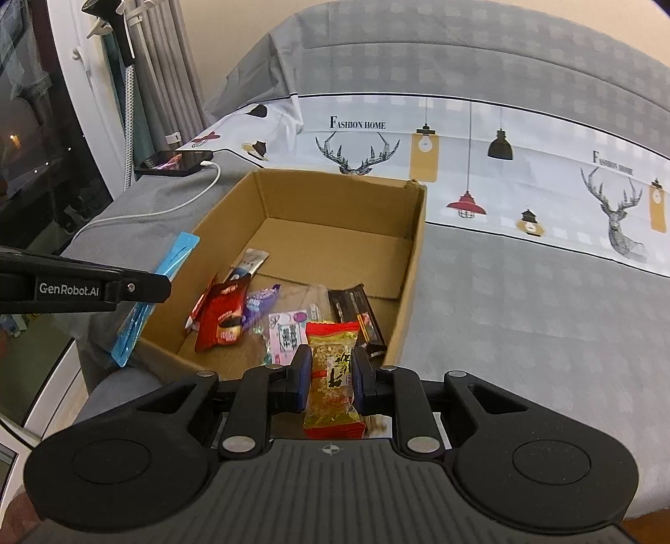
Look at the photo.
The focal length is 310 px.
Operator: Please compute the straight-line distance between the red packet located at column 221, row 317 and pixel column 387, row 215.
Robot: 0.283 m
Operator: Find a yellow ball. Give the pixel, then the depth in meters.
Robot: yellow ball not found
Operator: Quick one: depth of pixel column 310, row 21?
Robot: 0.552 m
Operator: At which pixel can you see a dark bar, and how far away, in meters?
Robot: column 356, row 309, 0.383 m
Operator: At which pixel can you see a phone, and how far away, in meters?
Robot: column 176, row 162, 0.468 m
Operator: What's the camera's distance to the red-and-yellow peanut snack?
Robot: 0.129 m
